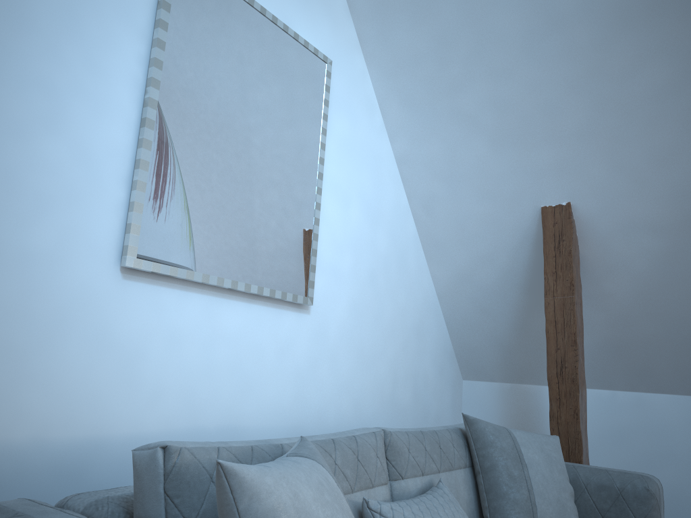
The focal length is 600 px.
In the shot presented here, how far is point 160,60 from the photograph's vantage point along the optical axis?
2038mm

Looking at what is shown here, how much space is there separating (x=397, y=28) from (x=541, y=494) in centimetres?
224

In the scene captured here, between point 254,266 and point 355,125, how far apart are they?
1.10m

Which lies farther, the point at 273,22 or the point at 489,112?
the point at 489,112

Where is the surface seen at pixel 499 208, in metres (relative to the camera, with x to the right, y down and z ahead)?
(0.84, -0.28, 3.24)

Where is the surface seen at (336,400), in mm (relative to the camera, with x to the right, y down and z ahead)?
(-43, 668, 2828)

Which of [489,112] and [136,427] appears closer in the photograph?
[136,427]

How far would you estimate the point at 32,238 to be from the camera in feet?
5.53

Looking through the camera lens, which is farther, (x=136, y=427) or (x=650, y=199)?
(x=650, y=199)

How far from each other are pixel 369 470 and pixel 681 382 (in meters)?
2.24

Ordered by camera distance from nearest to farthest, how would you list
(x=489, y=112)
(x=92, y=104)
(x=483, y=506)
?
(x=92, y=104) → (x=483, y=506) → (x=489, y=112)

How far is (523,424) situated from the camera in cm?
373

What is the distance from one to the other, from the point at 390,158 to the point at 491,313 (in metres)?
1.13

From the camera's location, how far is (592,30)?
8.54ft

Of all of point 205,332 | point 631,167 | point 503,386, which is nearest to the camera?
point 205,332

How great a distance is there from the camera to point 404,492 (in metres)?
2.03

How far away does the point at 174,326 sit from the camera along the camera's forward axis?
2.07m

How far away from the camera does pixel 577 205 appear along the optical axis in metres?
3.03

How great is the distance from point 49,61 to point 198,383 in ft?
3.78

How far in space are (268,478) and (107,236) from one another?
3.52ft

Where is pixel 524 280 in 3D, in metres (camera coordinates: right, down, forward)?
(1.02, 0.12, 3.40)

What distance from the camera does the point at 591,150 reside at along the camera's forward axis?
113 inches

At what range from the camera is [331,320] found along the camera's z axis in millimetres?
2830
